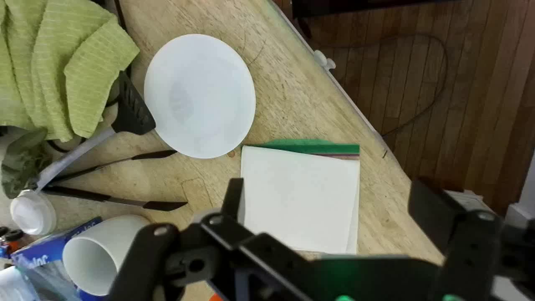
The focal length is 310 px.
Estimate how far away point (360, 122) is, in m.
0.400
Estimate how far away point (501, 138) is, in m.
1.179
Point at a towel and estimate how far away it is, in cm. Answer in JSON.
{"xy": [300, 196], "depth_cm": 43.5}
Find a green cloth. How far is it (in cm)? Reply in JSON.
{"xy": [62, 62], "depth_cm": 44.4}
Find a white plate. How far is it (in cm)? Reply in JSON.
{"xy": [199, 95], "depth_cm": 43.9}
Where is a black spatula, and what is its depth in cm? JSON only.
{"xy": [129, 110], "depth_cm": 46.3}
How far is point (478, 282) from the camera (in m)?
0.075
